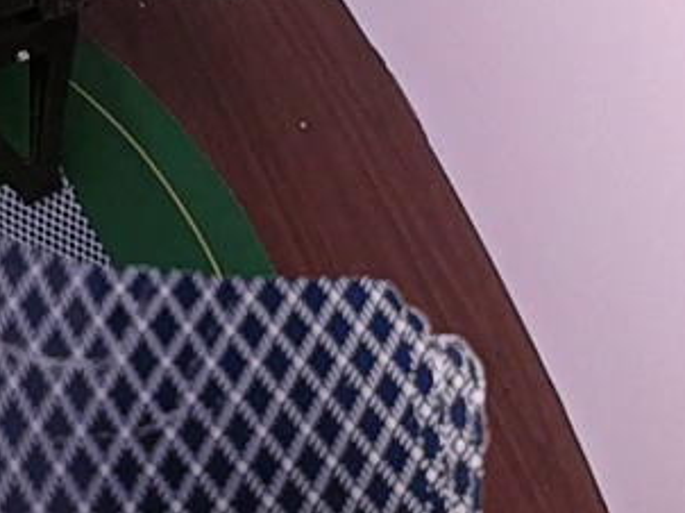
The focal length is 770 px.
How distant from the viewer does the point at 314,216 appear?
1.449 ft

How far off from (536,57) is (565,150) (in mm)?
69

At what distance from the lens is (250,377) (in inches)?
2.59

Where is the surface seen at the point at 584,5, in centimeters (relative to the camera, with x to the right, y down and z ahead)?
(17.1, -17.4, 50.2)

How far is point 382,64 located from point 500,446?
29.7 centimetres

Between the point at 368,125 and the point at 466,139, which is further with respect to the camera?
the point at 466,139

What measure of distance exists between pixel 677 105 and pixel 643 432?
230 mm

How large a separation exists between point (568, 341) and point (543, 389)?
4.1 cm

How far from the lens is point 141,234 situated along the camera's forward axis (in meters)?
0.344

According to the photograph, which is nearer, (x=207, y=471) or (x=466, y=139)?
(x=207, y=471)

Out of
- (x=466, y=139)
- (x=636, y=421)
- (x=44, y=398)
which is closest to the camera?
(x=44, y=398)

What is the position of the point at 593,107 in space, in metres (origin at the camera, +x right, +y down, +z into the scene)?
(0.176, -0.104, 0.514)

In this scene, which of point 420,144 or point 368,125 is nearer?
point 368,125

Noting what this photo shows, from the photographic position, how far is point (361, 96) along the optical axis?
54.2 cm

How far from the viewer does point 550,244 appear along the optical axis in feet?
1.797

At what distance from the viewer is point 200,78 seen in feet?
1.404

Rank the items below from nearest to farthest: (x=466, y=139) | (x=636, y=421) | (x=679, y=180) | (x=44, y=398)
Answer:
(x=44, y=398) → (x=679, y=180) → (x=636, y=421) → (x=466, y=139)

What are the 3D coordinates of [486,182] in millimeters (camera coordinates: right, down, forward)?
(108, -55, 568)

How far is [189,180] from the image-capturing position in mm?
381

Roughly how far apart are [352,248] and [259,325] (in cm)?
38.5

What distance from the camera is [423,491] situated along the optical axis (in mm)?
70

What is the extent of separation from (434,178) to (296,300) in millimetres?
499

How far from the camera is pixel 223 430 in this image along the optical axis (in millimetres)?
63
